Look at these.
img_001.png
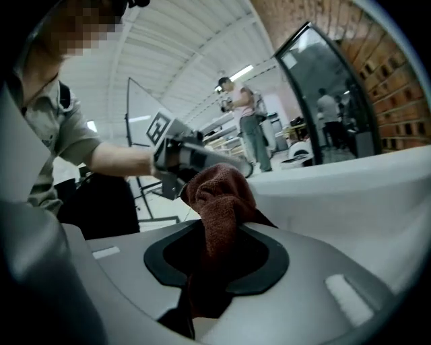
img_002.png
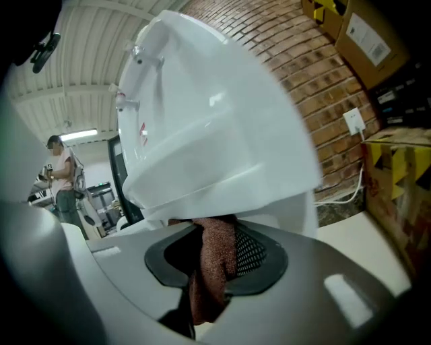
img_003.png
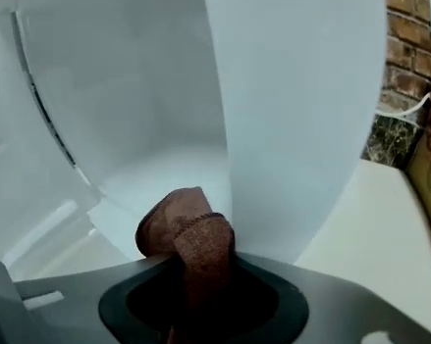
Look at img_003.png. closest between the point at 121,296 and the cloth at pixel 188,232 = point at 121,296
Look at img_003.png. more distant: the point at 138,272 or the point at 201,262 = point at 201,262
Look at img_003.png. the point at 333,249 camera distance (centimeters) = 15
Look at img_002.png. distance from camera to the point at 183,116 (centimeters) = 11
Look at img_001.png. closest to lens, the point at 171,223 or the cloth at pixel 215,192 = cloth at pixel 215,192
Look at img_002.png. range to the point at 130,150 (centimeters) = 20
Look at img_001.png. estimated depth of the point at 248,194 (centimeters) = 10
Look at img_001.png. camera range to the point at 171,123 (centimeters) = 14
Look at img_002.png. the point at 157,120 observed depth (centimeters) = 14
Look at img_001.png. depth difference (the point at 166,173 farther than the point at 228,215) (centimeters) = 8
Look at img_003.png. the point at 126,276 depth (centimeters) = 6
